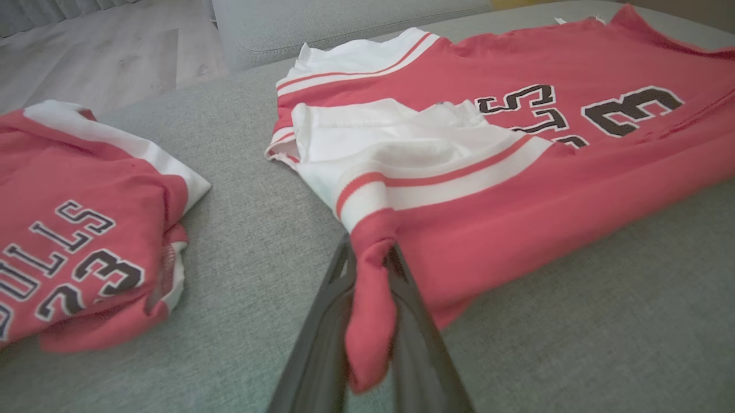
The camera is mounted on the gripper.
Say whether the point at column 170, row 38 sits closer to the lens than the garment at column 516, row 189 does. No.
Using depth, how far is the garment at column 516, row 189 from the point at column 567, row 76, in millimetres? 166 mm.
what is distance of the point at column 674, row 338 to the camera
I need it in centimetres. 11.7 cm.
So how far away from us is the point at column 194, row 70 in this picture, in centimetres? 122.1 cm.
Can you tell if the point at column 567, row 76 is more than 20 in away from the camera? No.
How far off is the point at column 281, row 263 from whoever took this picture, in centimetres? 13.9 cm.
